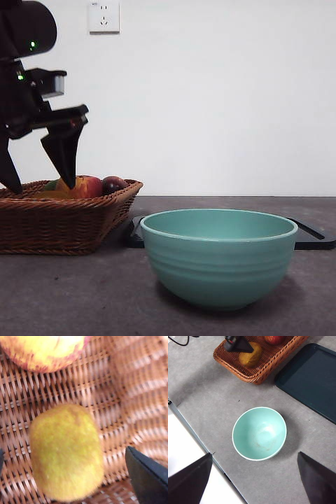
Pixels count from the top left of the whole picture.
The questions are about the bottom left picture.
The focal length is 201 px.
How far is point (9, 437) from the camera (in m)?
0.181
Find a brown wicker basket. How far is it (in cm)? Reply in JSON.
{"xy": [142, 386], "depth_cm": 17.0}
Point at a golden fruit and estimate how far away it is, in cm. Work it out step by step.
Location: (66, 451)
Edge pixels: (61, 404), (72, 501)
Apparent size = sqrt((72 - 61)^2 + (501 - 404)^2) = 98 px
Actual size ≈ 7.0 cm
Distance from the camera = focal length * actual size / apparent size = 201 * 7.0 / 98 = 14.4 cm
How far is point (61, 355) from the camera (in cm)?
14.0
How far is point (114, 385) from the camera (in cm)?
19.5
